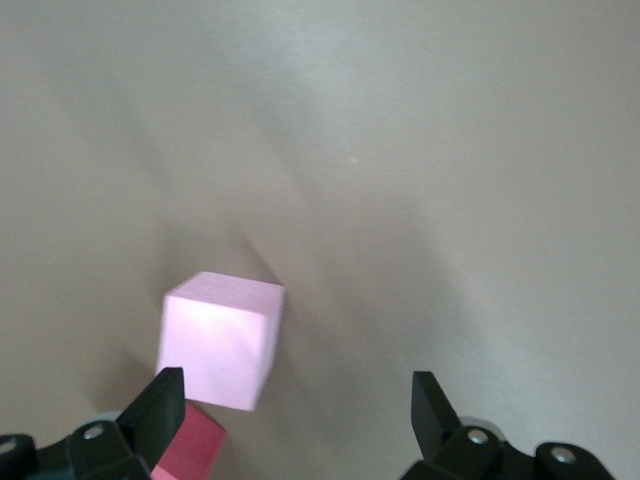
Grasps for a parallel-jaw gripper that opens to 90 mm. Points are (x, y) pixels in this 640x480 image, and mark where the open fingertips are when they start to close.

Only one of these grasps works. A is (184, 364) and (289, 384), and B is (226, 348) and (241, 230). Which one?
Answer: A

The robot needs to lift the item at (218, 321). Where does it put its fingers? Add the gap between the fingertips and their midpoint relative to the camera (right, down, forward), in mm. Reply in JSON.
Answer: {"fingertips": [[161, 328], [294, 338]], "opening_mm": 90, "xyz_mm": [-63, 59, 255]}

